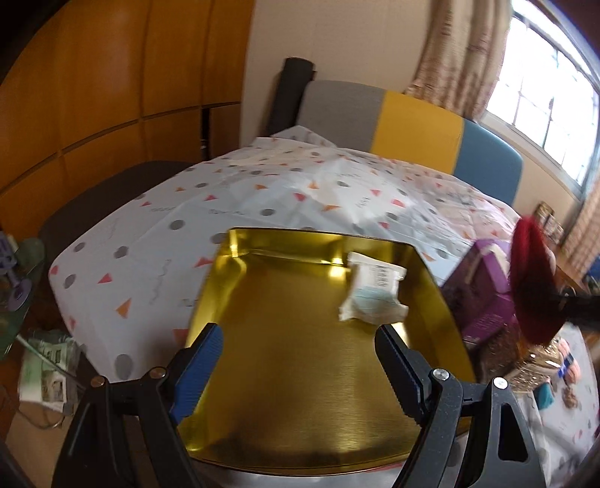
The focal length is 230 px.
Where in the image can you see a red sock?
(534,285)

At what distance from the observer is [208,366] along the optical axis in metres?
0.091

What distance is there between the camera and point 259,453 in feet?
0.488

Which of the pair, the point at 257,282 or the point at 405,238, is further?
the point at 405,238

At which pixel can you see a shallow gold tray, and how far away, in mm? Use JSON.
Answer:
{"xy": [300, 375], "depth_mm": 213}

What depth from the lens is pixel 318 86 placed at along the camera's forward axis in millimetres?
868

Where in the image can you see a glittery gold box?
(532,360)

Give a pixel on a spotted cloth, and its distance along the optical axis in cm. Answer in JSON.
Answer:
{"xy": [232, 195], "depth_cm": 47.3}

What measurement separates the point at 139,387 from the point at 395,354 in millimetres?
100

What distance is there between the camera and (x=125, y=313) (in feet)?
0.764

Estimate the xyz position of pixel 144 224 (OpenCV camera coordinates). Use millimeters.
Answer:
(-305, -75, 381)

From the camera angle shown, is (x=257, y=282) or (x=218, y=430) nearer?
(x=218, y=430)

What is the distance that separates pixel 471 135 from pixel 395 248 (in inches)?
35.32

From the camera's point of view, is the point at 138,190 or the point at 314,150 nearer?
the point at 138,190

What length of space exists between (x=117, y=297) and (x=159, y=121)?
0.910 metres

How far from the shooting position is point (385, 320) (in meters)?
0.252

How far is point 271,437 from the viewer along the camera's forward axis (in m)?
0.162

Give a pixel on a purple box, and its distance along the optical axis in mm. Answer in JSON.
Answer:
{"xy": [483, 285], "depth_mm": 199}

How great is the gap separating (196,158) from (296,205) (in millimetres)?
943

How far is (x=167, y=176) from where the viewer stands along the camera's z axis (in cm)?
58.3

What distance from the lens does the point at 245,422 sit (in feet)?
0.559

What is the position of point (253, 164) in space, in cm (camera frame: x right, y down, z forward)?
(-14.1, -30.8, 67.0)
